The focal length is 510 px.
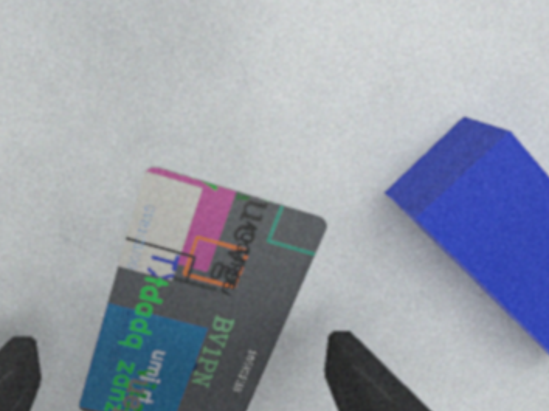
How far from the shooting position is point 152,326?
0.15m

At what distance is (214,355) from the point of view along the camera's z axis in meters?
0.16

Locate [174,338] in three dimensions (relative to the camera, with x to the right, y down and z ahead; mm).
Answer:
(-31, 41, 153)

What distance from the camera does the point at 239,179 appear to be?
0.14m

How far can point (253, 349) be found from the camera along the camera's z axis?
15.9cm

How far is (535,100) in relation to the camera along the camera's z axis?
0.15m

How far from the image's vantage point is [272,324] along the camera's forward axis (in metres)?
0.16

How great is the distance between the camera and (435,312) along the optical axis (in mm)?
167

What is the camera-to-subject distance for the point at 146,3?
12.4cm

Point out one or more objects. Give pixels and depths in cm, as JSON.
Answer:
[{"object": "card", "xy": [197, 304], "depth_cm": 15.1}, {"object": "block", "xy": [532, 253], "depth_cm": 13.9}]
